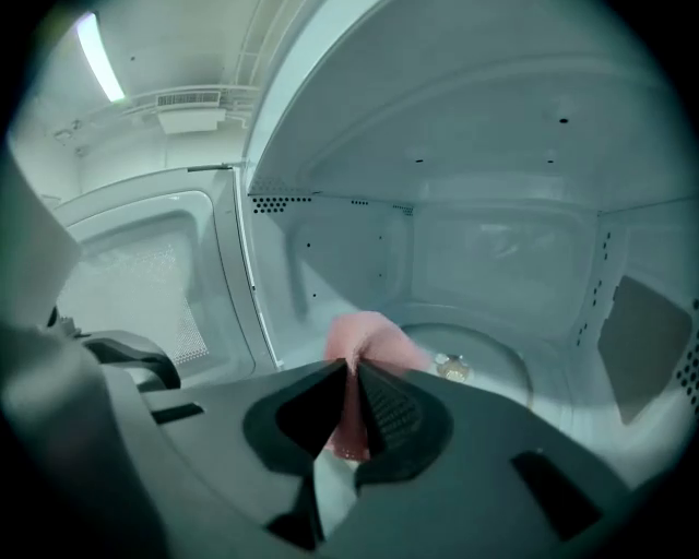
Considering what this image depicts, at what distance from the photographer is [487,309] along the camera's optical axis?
0.709 ft

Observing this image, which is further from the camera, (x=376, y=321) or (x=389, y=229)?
(x=389, y=229)

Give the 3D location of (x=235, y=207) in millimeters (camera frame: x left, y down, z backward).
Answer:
(107, -65, -125)

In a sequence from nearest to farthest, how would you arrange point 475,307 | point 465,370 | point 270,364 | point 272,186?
1. point 272,186
2. point 465,370
3. point 270,364
4. point 475,307

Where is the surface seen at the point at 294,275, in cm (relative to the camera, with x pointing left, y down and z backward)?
(6.4, -0.3, -17.5)

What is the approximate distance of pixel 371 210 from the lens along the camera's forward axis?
0.217 m

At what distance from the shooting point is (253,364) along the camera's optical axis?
0.532ft

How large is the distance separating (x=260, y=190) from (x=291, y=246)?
0.204ft

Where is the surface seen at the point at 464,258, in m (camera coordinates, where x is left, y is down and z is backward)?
(-0.181, -0.033, -0.236)

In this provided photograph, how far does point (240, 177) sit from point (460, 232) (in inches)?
11.71

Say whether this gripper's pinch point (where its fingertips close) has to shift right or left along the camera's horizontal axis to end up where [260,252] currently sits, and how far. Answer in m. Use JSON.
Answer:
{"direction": "left", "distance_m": 0.081}

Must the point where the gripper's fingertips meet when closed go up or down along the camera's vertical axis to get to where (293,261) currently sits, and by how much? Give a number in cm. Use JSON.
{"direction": "up", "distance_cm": 7.2}

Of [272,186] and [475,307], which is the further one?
[475,307]

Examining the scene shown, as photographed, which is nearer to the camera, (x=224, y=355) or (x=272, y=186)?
(x=272, y=186)

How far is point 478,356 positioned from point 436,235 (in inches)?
7.73

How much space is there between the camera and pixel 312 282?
197mm

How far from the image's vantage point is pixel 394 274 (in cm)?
29.0

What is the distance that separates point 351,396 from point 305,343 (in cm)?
10.7

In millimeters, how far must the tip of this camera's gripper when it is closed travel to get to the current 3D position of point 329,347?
24

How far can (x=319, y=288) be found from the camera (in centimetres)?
20.7

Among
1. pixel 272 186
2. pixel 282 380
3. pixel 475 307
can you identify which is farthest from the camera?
pixel 475 307

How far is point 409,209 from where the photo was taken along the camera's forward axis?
256 mm

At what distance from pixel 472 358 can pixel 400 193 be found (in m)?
0.225

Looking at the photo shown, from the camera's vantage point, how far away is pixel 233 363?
0.149 metres

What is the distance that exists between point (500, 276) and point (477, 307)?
0.060 metres

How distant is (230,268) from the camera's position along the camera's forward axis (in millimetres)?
133

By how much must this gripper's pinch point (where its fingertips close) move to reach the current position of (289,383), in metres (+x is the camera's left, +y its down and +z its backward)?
(0.023, -0.004, 0.039)
